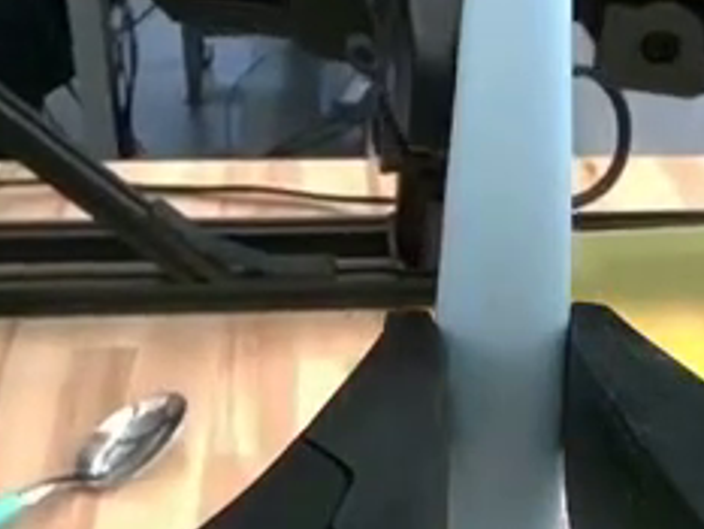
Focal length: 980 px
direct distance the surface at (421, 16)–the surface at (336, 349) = 0.457 m.
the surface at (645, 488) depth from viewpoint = 0.077 m.
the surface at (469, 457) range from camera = 0.100 m.
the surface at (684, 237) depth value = 0.545 m.
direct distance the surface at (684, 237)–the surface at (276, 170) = 0.293 m.
